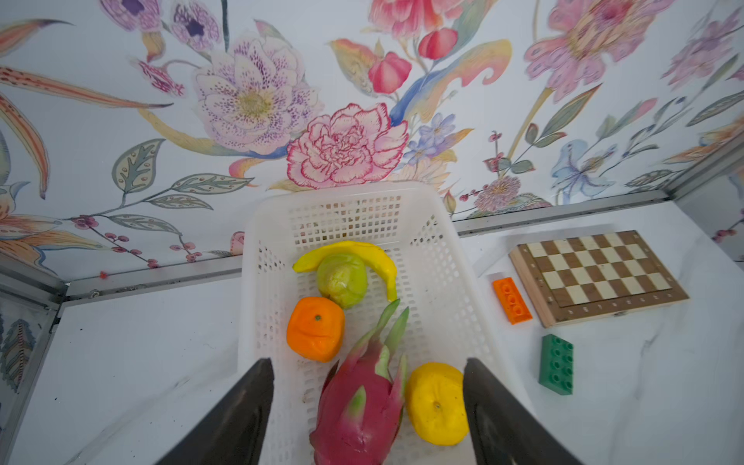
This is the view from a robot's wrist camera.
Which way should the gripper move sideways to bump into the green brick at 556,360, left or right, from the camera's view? right
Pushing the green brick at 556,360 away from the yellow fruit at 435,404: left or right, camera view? right
